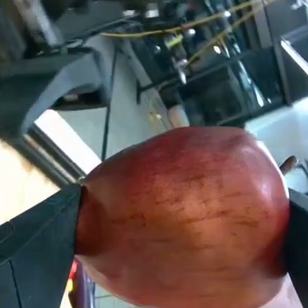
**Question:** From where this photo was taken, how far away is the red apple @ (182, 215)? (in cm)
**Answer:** 8.5 cm

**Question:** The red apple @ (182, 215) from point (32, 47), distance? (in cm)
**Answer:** 15.4 cm

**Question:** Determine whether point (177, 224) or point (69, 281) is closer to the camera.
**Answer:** point (177, 224)

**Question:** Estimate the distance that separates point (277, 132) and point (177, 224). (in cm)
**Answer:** 522.2 cm

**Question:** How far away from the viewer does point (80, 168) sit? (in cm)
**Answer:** 66.8 cm

